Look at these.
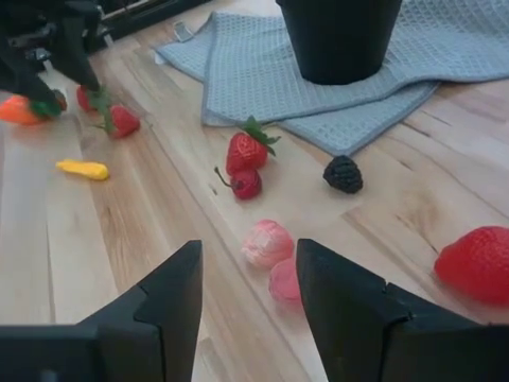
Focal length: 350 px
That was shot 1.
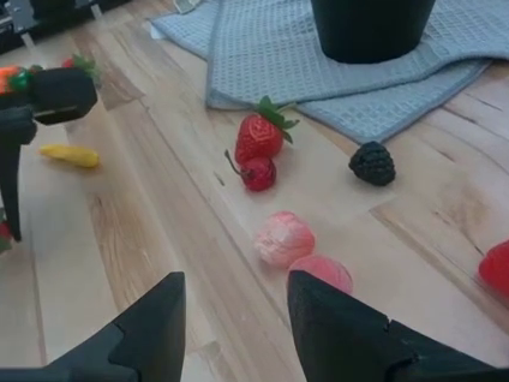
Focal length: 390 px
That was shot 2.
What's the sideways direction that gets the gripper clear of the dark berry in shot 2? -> left
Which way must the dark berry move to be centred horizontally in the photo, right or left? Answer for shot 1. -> left
